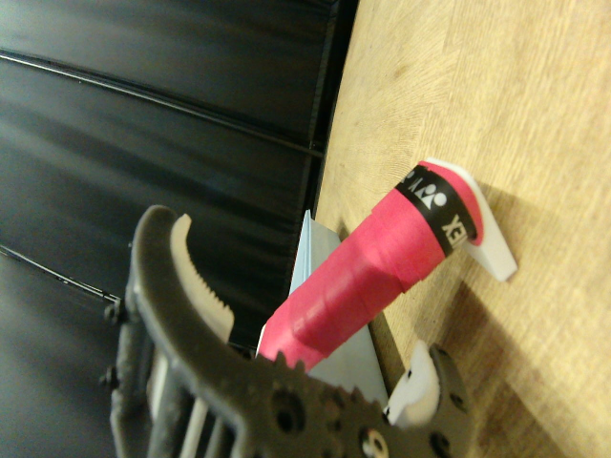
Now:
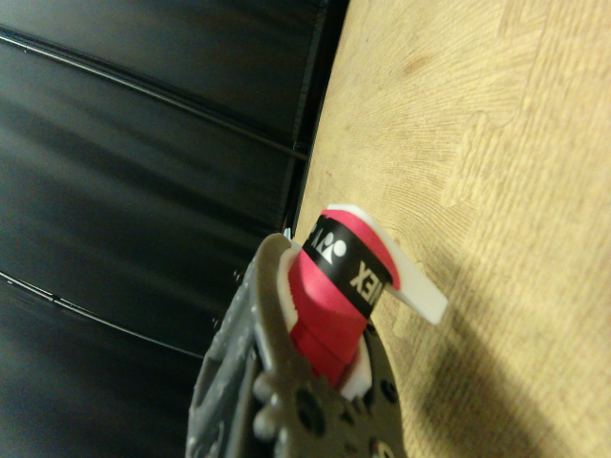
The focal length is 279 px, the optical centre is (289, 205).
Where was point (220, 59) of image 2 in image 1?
[241, 70]
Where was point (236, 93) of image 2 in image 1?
[256, 99]
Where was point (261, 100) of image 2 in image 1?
[278, 105]
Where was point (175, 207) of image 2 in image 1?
[205, 205]
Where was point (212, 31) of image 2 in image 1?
[233, 46]
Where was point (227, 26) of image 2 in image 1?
[246, 40]
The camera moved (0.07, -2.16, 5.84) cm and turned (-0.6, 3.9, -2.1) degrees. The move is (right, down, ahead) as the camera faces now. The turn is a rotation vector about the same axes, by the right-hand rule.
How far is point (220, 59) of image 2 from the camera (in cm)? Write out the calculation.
In image 1: (241, 70)
Lens distortion: small
Without the rotation = (241, 70) rotated by (0.6, -3.9, 2.1) degrees = (226, 62)
Disparity in x = 226 − 220 = 6 px, too small to triangulate
Estimated depth ≈ 62.7 cm
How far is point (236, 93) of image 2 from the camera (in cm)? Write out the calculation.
In image 1: (256, 99)
Lens distortion: small
Without the rotation = (256, 99) rotated by (0.6, -3.9, 2.1) degrees = (240, 93)
Disparity in x = 240 − 236 = 4 px, too small to triangulate
Estimated depth ≈ 64.7 cm
